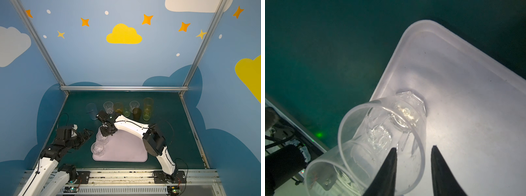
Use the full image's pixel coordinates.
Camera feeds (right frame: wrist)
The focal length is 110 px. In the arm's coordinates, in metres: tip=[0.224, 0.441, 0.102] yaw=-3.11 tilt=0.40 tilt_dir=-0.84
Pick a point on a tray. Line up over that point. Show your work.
Tray: pixel (482, 110)
Where the gripper would land: (423, 116)
Gap right in the image ≈ 0.080 m
Gap up in the image ≈ 0.014 m
Image right, in the arm's axes = (cos(yaw), sin(yaw)) = (cos(-3.11), sin(-3.11)) = (-1.000, -0.032)
Image up, in the arm's axes = (-sin(yaw), cos(yaw)) = (0.032, -1.000)
Move = gap right × image right + gap up × image up = 0.080 × (-1.000, -0.032) + 0.014 × (0.032, -1.000) = (-0.080, -0.017) m
Goal = tip + move = (0.224, 0.441) + (-0.080, -0.017) = (0.144, 0.424) m
Distance to move = √((-0.080)² + (-0.017)²) = 0.082 m
Lined up to begin with (within 0.02 m)? 0.082 ≥ 0.02, so no
